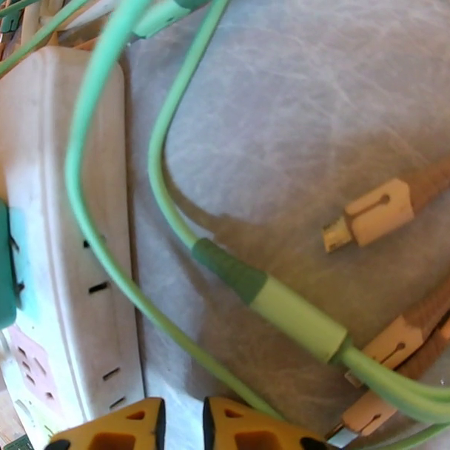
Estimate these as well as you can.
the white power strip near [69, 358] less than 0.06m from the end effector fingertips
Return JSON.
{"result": true}
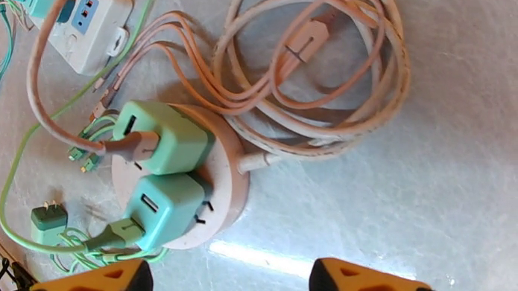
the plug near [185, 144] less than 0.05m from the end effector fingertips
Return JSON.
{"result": false}
